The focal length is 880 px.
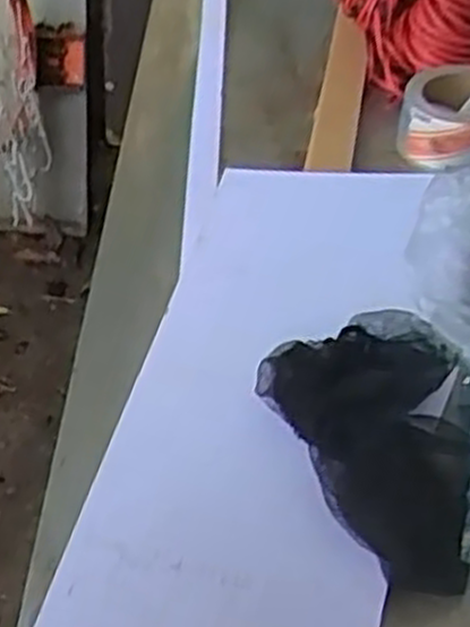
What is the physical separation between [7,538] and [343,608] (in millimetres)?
1039

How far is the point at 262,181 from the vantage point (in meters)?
0.86

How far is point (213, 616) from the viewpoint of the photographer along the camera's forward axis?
51.2 centimetres

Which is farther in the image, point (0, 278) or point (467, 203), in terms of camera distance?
point (0, 278)

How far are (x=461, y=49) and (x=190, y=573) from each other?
646 mm

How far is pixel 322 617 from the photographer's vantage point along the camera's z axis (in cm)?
50.9

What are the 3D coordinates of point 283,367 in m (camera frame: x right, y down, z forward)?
(0.032, 0.038, 0.618)

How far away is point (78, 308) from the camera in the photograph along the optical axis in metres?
1.90

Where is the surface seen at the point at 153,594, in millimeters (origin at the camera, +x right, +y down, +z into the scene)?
(-49, 172, 523)

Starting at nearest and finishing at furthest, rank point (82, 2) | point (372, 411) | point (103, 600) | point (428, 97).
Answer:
point (103, 600) → point (372, 411) → point (428, 97) → point (82, 2)

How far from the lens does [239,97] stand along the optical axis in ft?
3.88

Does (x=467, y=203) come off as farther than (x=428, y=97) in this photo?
No

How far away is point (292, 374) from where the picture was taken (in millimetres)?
613

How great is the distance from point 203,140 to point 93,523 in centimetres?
45.7

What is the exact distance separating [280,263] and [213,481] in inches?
9.66

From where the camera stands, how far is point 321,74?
104.5cm

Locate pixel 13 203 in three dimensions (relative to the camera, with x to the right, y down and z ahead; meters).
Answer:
(-0.470, -0.228, 1.895)

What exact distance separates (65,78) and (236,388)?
4.853 feet

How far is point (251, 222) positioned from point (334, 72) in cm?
29.5

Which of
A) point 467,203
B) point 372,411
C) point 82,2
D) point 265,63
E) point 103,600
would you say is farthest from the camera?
point 82,2

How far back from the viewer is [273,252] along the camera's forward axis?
78.0cm

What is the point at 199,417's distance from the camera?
61.5 cm

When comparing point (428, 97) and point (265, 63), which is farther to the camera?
point (265, 63)
